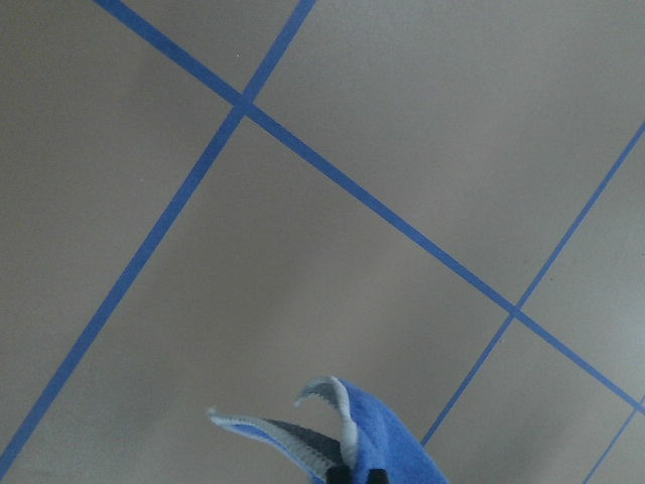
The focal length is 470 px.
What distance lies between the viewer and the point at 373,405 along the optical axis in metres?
0.205

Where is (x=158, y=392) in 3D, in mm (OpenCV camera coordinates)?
(-137, 123, 391)

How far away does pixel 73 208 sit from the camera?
32.1 cm

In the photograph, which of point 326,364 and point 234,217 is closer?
point 234,217

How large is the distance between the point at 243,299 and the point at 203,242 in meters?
0.063

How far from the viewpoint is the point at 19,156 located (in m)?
0.298

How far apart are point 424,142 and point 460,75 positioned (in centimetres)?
6.6

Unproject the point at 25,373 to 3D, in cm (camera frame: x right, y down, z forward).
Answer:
(-21.7, 9.4, 34.1)

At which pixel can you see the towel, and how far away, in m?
(378, 445), 0.179 m

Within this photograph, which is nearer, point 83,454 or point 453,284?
point 83,454

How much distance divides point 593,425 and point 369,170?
59.2cm

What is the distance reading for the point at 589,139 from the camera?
511 millimetres

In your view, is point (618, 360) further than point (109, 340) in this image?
Yes

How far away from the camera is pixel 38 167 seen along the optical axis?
305 mm

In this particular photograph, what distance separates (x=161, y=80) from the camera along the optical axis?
12.55 inches

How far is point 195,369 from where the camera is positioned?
39.9cm

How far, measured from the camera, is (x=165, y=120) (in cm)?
32.8

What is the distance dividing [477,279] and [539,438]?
0.314 m
